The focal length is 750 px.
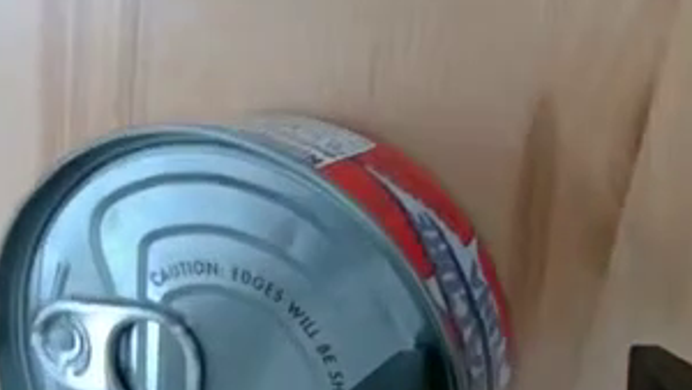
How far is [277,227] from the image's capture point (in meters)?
0.11

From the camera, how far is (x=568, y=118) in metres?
0.12

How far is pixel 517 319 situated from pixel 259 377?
0.04 metres

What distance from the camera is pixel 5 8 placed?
16.3 cm

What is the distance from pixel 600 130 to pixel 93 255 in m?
0.08

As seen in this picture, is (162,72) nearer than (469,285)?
No

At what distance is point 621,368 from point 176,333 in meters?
0.07

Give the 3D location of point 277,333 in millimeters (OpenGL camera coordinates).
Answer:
(-9, -20, -109)

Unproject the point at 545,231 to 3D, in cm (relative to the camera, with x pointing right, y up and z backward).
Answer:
(3.3, -0.6, -12.2)

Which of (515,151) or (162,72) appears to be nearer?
(515,151)

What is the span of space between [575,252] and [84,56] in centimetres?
10.3

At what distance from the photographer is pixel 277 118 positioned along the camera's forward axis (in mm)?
133

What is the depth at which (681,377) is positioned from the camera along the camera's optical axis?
0.09 m

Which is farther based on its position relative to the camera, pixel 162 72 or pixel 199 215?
pixel 162 72

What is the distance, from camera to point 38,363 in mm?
127

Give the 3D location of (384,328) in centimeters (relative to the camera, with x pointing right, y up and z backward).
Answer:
(0.5, -1.9, -10.3)

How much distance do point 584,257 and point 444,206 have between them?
0.03m

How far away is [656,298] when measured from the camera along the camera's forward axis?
0.12 meters

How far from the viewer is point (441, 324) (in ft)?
0.33

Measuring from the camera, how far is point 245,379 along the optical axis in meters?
0.11
